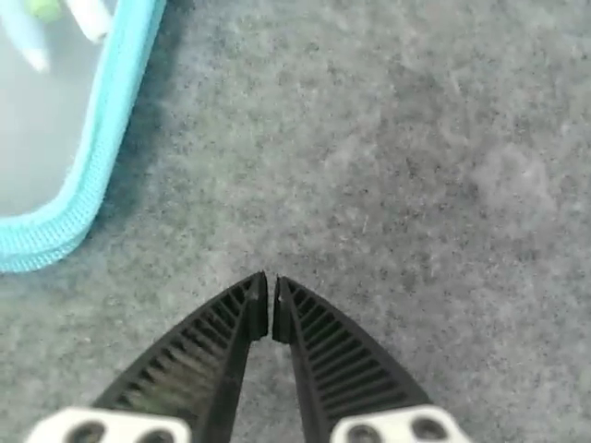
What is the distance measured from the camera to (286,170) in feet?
0.50

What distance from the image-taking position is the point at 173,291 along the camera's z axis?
138 millimetres

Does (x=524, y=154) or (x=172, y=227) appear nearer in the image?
(x=172, y=227)

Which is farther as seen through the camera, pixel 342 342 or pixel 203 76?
pixel 203 76

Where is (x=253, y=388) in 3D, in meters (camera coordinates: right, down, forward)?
(-0.017, 0.054, 0.136)

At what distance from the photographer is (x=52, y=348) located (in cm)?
13.1

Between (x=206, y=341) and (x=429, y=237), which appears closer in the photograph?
(x=206, y=341)

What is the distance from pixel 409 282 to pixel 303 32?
0.341 ft

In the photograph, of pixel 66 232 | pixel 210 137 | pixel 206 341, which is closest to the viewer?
pixel 206 341

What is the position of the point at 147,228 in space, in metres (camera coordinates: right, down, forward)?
(-0.053, 0.002, 0.141)

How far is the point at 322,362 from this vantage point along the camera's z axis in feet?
0.31

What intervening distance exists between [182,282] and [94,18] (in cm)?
10.1

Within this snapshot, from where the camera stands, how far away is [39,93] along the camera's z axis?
144 mm

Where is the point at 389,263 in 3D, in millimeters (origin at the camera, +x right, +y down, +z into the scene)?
(31, 15, 150)

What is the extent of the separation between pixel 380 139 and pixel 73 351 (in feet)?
0.42

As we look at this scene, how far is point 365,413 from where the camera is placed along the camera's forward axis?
8.1cm

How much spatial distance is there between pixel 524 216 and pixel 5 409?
0.623 ft

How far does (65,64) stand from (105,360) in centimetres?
10.3

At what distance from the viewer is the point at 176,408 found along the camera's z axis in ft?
0.27

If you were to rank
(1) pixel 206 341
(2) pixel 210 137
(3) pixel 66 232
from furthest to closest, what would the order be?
(2) pixel 210 137
(3) pixel 66 232
(1) pixel 206 341

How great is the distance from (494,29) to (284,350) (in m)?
0.15

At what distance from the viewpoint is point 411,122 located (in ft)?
0.53

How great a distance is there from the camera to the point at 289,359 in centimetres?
13.9
